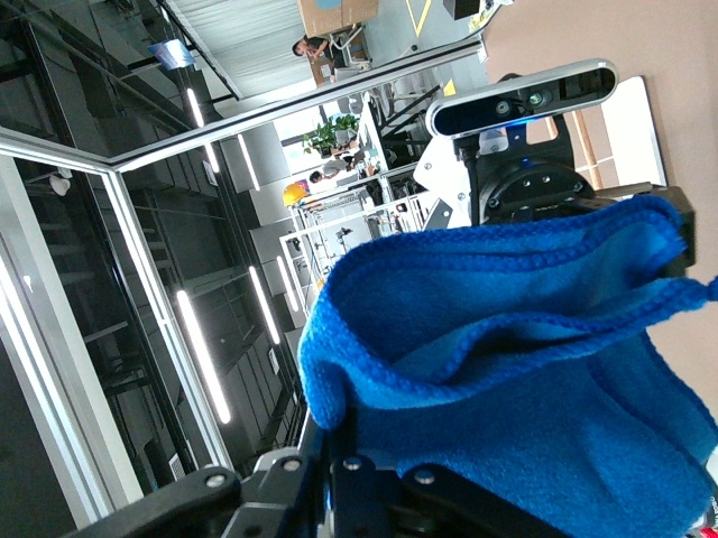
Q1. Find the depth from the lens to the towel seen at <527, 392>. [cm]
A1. 15.0 cm

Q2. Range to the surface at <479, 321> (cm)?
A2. 13.5 cm

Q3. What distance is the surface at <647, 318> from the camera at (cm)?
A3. 12.7 cm

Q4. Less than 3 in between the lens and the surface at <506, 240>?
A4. no

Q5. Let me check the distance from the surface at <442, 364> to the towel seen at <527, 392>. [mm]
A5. 41 mm

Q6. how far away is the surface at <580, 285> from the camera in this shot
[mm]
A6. 137 mm

